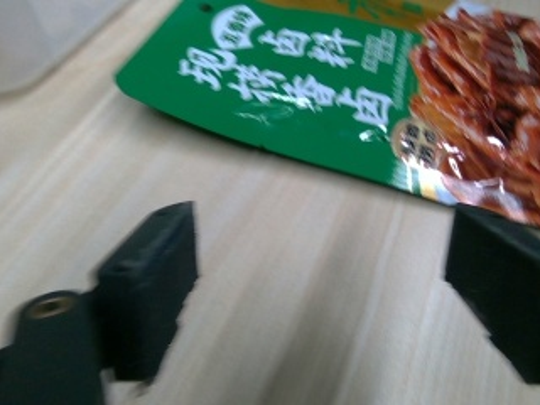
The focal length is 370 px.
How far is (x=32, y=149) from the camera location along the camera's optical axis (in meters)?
0.158

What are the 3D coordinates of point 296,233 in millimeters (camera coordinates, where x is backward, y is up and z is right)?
(-149, -13, 11)

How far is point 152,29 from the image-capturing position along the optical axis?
0.200 meters

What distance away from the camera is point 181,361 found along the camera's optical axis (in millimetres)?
123

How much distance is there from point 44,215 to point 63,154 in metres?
0.029

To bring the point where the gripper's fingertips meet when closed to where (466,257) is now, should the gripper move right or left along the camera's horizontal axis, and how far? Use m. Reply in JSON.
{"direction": "right", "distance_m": 0.031}

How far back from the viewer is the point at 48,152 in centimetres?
15.8

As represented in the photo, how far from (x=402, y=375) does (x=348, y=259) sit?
0.150 ft

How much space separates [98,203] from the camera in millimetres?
148

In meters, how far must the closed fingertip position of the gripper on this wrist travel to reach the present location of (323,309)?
0.041

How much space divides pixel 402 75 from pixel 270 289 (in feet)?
0.405

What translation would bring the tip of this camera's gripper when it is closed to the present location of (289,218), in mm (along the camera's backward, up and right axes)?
(-40, 0, -8)

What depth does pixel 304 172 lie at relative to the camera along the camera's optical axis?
0.538 ft

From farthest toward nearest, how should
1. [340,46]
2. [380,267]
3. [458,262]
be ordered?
1. [340,46]
2. [380,267]
3. [458,262]

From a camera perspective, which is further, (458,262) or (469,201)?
(469,201)

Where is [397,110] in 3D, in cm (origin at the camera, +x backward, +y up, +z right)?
(-16.7, 4.3, 5.9)

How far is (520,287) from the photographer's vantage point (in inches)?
2.70

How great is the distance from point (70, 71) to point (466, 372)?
0.215 meters

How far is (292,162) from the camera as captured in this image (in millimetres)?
166

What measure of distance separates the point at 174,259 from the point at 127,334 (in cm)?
1.7

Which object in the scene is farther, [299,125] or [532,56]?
[532,56]

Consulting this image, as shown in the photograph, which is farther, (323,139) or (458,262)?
(323,139)

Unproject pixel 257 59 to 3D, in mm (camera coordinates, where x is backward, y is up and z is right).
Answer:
(-182, 71, -6)

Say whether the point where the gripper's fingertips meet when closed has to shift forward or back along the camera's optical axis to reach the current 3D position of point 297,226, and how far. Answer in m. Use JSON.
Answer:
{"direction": "forward", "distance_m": 0.039}

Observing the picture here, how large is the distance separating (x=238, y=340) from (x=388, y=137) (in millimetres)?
106

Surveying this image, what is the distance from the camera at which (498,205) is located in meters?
0.157

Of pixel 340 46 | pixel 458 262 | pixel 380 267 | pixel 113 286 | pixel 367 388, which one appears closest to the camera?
pixel 113 286
